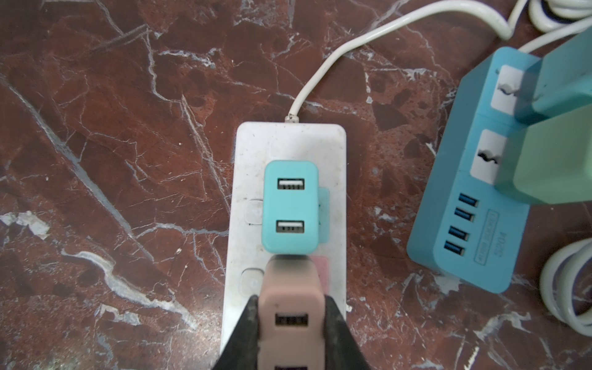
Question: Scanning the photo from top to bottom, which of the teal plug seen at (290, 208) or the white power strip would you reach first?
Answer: the white power strip

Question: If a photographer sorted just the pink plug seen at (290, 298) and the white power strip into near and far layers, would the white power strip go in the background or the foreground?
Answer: the background

